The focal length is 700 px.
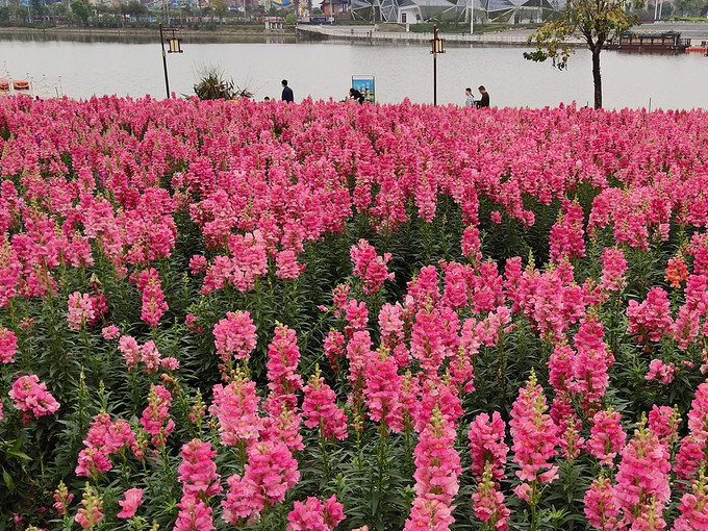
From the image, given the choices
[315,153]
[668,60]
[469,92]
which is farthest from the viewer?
[668,60]

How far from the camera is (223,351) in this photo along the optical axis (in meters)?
5.25

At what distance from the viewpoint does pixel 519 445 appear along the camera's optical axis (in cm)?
338

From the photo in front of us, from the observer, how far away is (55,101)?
20500 millimetres

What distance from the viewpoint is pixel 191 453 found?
141 inches

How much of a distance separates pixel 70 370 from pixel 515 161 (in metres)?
6.62

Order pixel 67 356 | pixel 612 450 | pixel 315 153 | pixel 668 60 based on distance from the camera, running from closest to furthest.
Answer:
pixel 612 450
pixel 67 356
pixel 315 153
pixel 668 60

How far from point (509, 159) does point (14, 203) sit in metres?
7.31

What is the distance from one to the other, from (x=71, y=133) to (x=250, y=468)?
13.7 m

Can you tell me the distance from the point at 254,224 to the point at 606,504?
633 cm

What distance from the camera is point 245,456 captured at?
12.8ft

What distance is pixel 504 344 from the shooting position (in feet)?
19.0

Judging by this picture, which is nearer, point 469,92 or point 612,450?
point 612,450

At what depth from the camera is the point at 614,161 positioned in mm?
11969

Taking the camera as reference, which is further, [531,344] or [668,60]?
[668,60]

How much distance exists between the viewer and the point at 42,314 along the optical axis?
7.13 m

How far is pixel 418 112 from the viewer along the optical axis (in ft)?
55.5

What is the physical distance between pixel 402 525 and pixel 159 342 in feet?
11.1

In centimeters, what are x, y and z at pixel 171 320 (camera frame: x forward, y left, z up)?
(796, 200, -62)

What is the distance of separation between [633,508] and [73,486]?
4657mm

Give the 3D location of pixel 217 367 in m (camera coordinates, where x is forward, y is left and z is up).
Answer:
(7.23, 1.37, -1.04)

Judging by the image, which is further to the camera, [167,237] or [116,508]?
[167,237]

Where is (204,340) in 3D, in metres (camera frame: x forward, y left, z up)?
(7.14, 1.47, -0.76)
